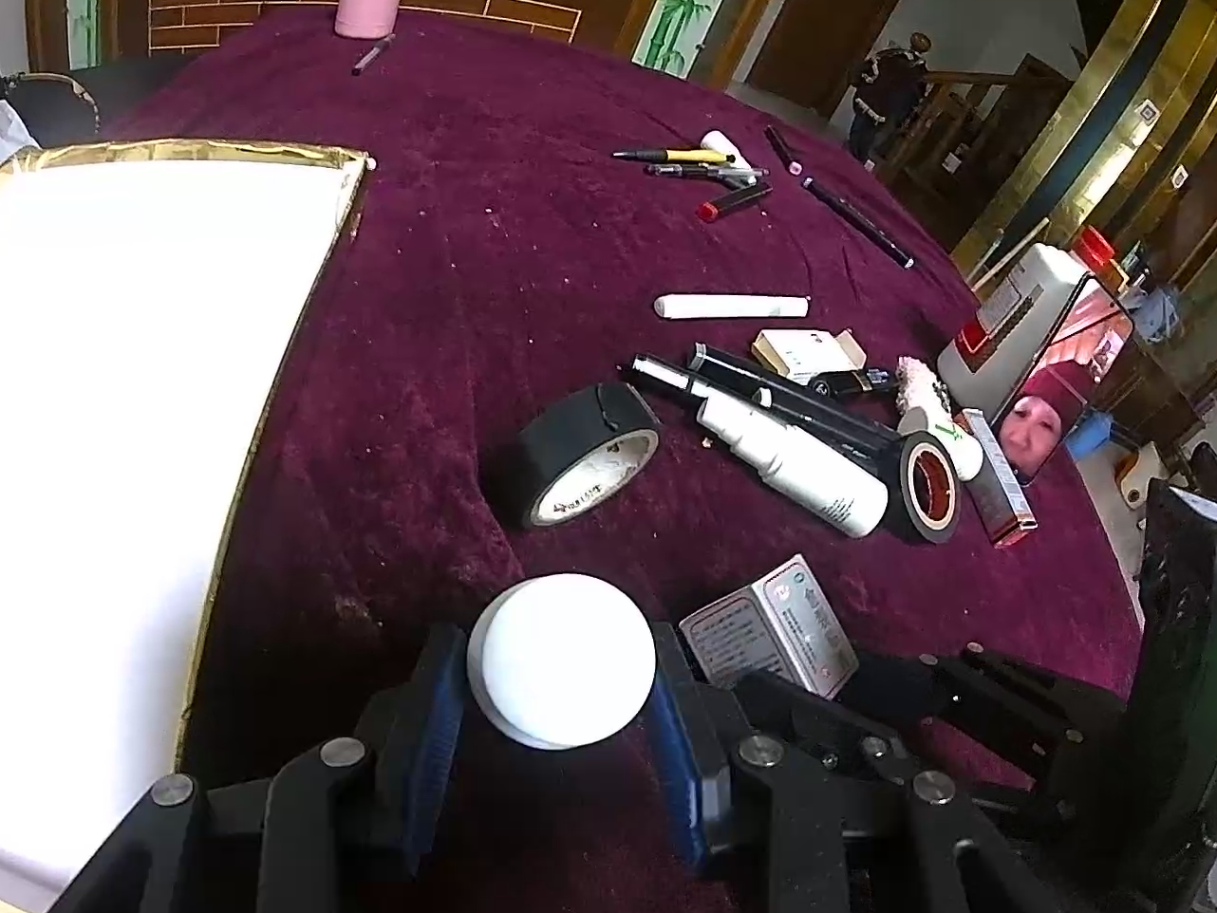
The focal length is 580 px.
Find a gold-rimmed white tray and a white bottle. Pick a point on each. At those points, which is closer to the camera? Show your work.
Gold-rimmed white tray: pixel (72, 420), depth ≈ 16.5 cm
White bottle: pixel (561, 658), depth ≈ 9.2 cm
Compare the depths: 9.2 < 16.5
Closer to the camera: white bottle
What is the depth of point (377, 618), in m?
0.173
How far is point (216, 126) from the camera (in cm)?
30.4
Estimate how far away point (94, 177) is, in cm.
20.7
